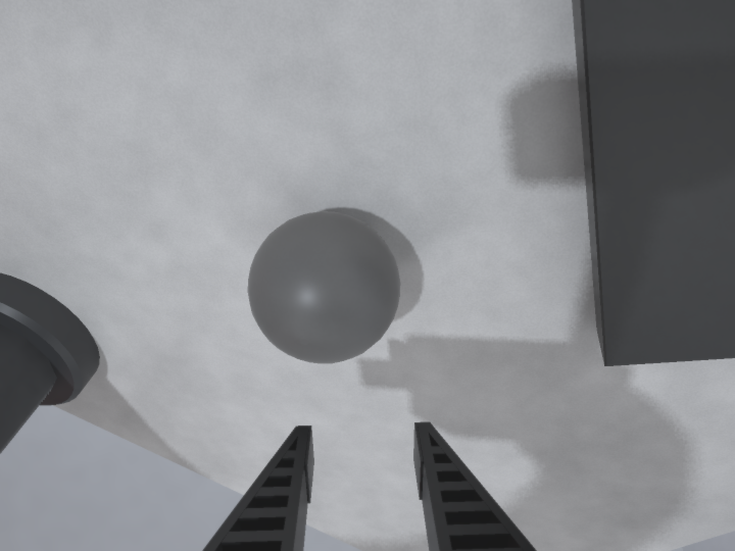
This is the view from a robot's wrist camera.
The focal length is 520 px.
The side-to-side move that centers the gripper on the ball is 0.012 m to the left.
To center on the spot at pixel (498, 468), the arm must translate right.
The horizontal offset in the image from the tool tip to the spot at pixel (396, 64) is 0.012 m to the right.
The gripper's vertical error to the ball, expressed in its own frame, is 0.045 m up.
From the end effector fingertips to the spot at pixel (362, 4) it is 0.136 m.
The gripper, to aim squarely at the spot at pixel (498, 468), must move in the image down.
